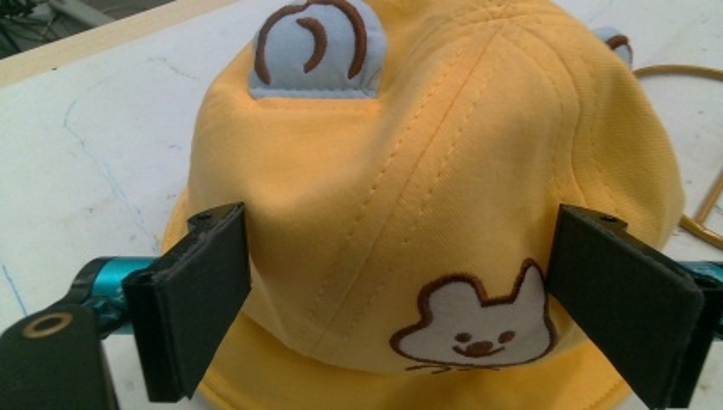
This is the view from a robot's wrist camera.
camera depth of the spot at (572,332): 0.10 m
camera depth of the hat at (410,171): 0.08 m
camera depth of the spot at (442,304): 0.09 m
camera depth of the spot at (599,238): 0.08 m
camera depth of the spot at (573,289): 0.08 m
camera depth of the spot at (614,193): 0.09 m
